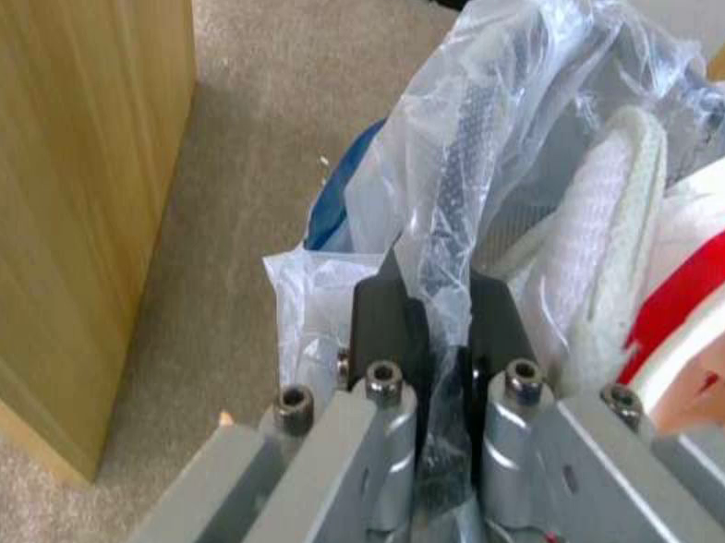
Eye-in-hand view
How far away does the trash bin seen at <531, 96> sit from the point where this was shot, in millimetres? About 142mm.
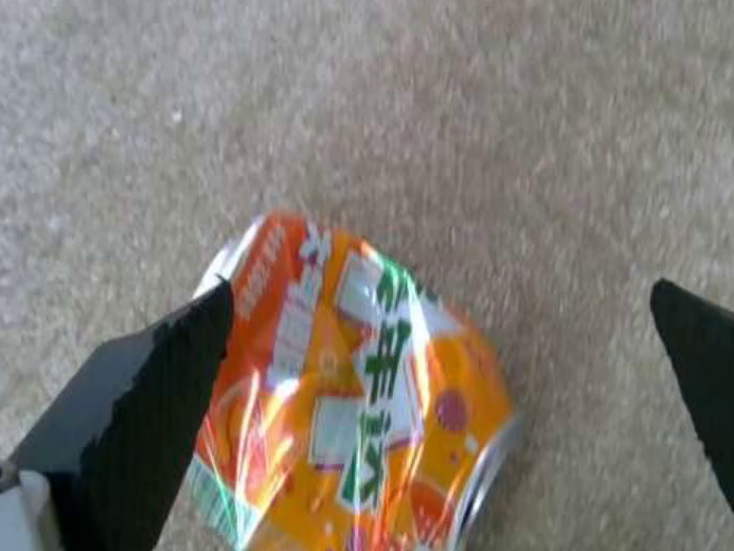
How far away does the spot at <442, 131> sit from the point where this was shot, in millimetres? About 281mm.
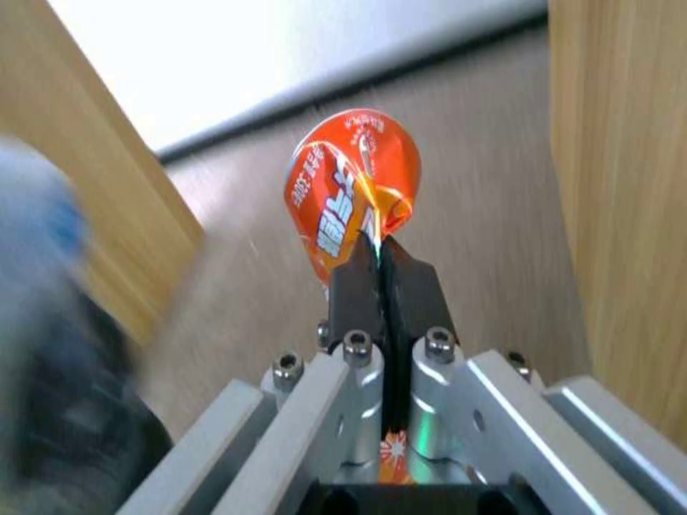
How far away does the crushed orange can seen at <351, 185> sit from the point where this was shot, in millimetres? About 156mm.
